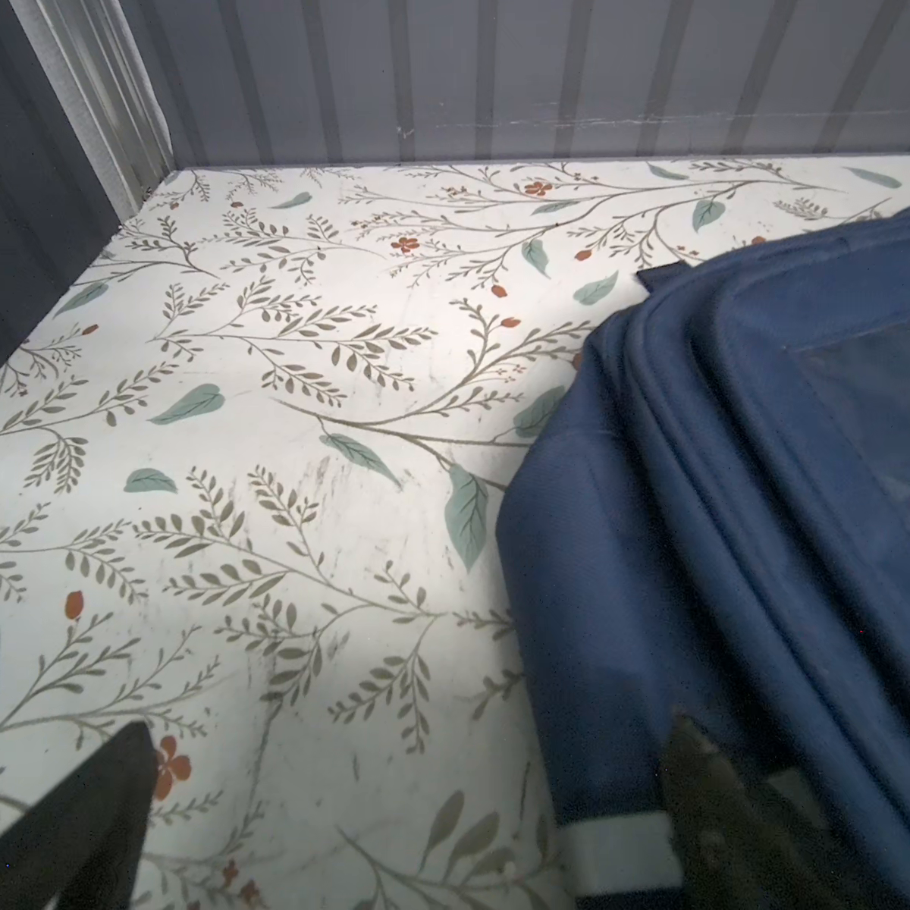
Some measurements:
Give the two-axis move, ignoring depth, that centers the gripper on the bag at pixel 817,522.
90 millimeters right, then 26 millimeters up
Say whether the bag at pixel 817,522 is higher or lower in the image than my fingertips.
higher
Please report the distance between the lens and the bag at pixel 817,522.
110 millimeters
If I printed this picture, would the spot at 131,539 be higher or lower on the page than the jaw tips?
higher
